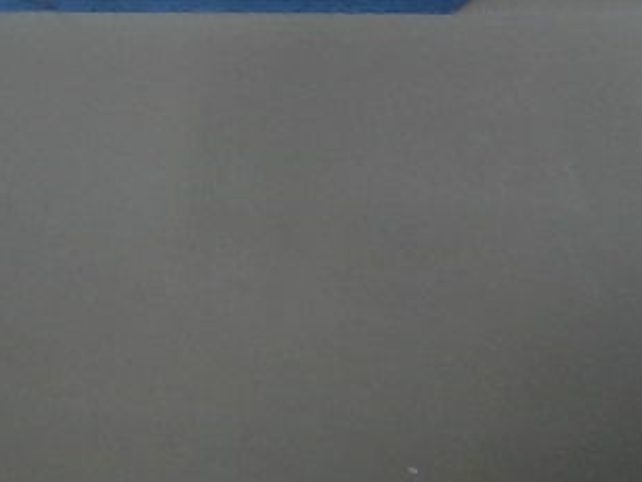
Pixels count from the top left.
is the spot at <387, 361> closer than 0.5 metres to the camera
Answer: yes
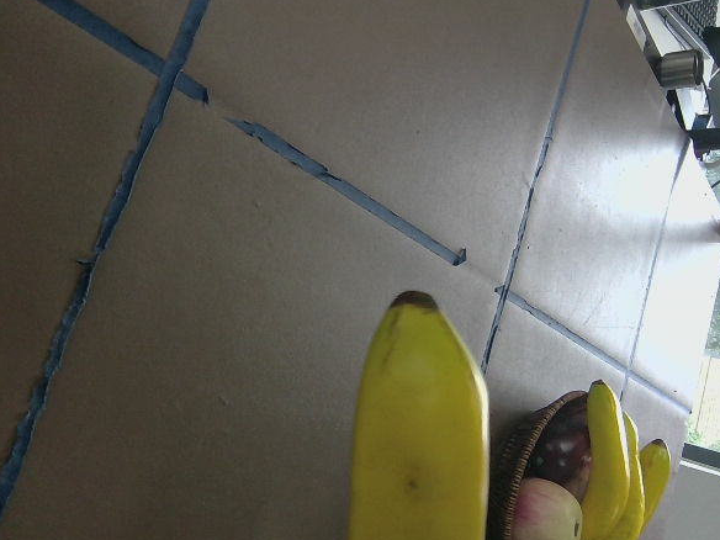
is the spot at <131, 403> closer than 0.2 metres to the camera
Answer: no
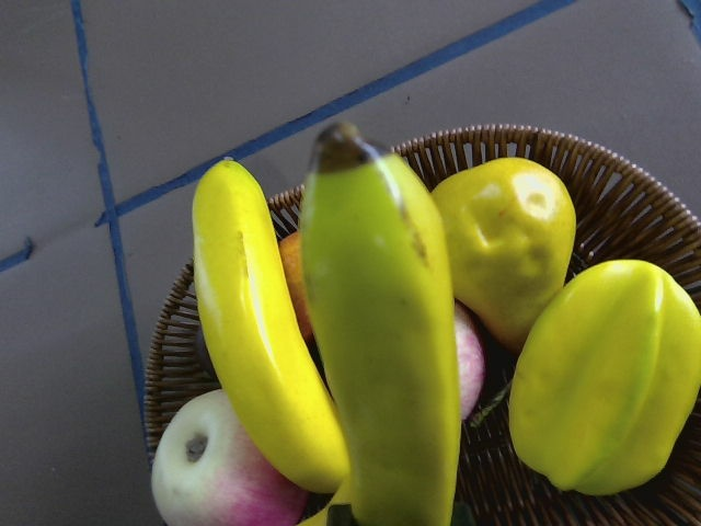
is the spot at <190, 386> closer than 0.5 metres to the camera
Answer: yes
